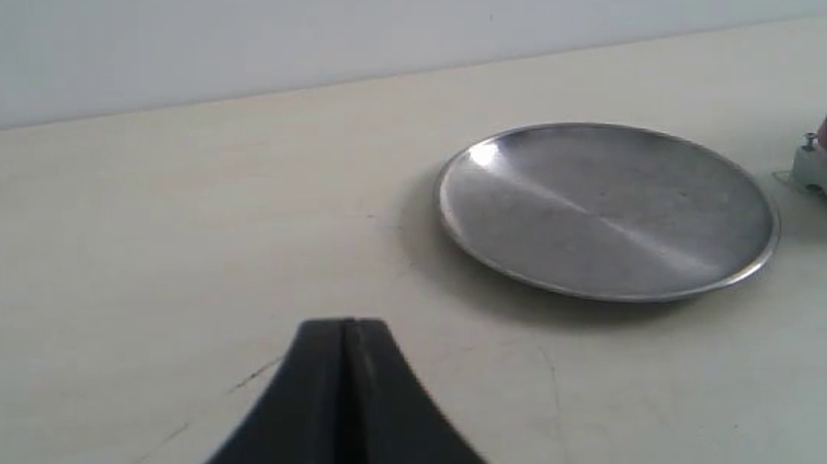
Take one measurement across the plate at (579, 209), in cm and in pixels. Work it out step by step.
Real span ≈ 19.3 cm
Edges: (440, 213), (776, 213)
Span in pixels = 776 - 440 = 336 px
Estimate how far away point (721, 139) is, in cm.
54.6
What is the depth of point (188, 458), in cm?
33.8
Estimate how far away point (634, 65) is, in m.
0.673
